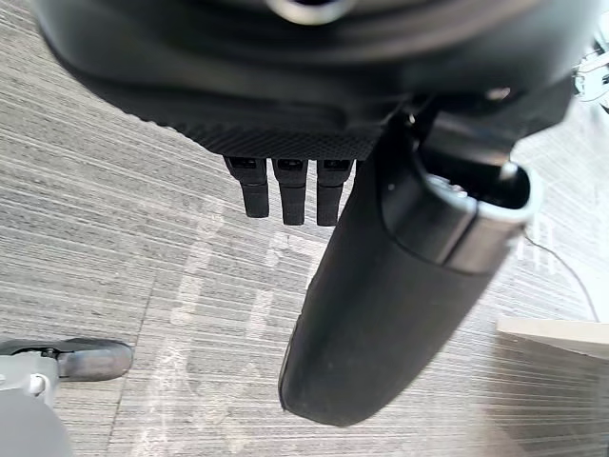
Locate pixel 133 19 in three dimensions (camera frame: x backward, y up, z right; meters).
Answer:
(-0.040, 0.031, -0.026)

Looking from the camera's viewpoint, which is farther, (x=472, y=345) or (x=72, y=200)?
(x=472, y=345)

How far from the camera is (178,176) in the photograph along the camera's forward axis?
59.1 centimetres

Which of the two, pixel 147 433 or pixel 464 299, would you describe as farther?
pixel 147 433

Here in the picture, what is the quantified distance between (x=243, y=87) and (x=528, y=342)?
1.539 meters

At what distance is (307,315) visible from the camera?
8.0 cm

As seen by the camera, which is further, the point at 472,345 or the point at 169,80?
the point at 472,345

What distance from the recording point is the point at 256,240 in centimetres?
67.3

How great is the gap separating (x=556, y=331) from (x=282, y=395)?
3.771 feet

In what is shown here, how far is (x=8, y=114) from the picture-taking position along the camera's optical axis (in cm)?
46.0

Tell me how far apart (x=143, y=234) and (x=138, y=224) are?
21mm

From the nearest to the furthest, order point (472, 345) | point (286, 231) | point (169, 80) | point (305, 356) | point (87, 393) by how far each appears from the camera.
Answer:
point (169, 80), point (305, 356), point (87, 393), point (286, 231), point (472, 345)

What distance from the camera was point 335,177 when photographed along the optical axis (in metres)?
0.129

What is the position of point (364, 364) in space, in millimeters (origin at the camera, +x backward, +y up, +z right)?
(-73, -31, 12)

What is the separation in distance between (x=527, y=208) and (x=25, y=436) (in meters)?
0.249

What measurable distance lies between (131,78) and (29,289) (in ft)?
2.007

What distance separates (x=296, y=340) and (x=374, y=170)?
5.5 cm

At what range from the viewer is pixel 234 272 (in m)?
0.642

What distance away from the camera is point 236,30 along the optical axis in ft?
0.132

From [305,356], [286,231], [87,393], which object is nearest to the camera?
[305,356]

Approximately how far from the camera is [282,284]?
0.696 m

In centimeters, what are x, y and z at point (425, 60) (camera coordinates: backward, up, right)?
(-4.2, 2.7, 1.6)

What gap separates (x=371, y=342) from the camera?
6.9 centimetres
